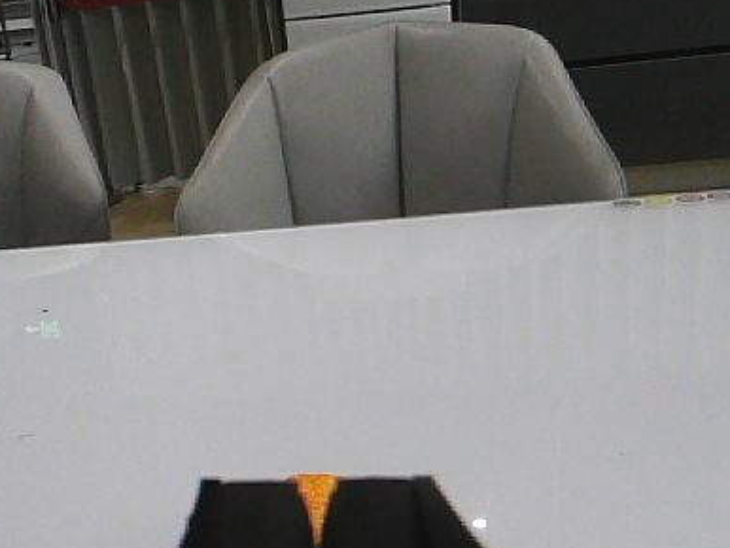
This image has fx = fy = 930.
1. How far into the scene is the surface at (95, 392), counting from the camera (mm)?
611 mm
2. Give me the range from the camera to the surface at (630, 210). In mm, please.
886 mm
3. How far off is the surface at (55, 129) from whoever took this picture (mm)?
1162 mm
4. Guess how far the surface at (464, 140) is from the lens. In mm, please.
1054 mm
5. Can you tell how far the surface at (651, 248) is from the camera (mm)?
783 mm
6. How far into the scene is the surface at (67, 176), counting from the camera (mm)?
1132 mm
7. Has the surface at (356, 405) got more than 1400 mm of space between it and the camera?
No
